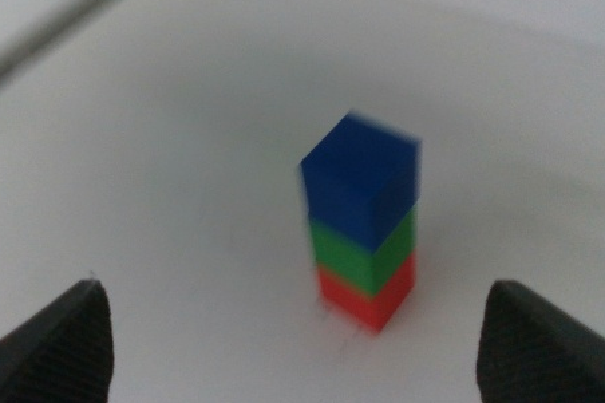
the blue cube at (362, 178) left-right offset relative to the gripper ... Right 48 mm.
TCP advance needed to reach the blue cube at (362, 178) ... 209 mm.
